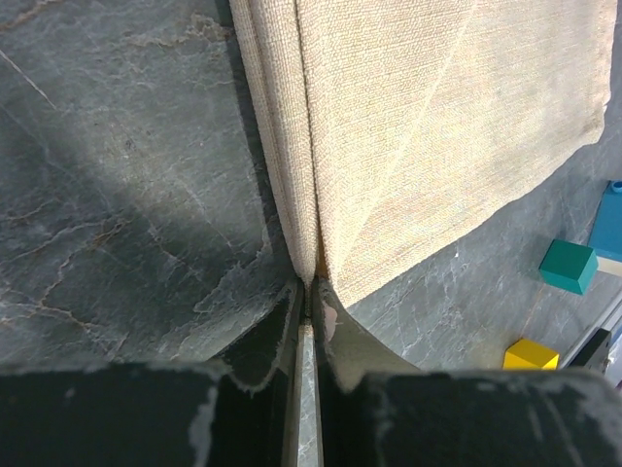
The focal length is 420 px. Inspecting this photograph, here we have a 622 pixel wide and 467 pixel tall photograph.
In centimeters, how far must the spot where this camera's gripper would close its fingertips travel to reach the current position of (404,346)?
8.5

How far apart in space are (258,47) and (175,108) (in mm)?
28

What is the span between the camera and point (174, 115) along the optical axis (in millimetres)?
111

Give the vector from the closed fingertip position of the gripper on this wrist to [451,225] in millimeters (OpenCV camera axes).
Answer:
(67, -23, 47)

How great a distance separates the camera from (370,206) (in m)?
0.160

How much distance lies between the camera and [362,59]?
138 millimetres

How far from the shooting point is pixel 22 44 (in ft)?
0.289

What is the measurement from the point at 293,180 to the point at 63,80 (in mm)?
64

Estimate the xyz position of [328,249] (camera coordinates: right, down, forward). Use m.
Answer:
(0.006, 0.006, 0.147)

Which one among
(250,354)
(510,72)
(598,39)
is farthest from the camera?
(598,39)

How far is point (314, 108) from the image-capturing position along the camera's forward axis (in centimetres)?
12.7

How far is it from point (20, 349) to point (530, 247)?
27.0cm

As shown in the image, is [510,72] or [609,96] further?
[609,96]

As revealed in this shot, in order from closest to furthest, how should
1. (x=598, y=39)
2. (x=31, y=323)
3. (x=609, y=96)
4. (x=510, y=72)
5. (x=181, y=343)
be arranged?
(x=31, y=323) < (x=181, y=343) < (x=510, y=72) < (x=598, y=39) < (x=609, y=96)

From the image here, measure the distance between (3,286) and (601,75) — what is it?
0.314 meters

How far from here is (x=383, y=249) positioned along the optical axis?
0.563 ft

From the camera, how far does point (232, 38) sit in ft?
0.379

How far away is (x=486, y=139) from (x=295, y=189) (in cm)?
11.6

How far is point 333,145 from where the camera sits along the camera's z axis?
0.137 meters

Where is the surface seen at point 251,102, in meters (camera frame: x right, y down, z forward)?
(-0.018, -0.038, 0.124)

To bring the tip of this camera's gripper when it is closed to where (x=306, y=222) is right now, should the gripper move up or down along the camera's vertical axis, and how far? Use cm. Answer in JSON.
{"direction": "up", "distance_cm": 2.3}

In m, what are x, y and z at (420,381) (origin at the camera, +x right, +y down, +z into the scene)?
(0.009, 0.012, 0.033)

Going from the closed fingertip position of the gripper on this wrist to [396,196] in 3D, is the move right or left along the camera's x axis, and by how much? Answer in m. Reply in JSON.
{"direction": "right", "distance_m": 0.036}

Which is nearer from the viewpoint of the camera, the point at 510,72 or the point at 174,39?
the point at 174,39

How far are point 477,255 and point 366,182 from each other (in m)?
0.107

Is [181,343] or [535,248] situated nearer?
[181,343]

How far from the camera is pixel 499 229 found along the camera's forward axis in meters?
0.237
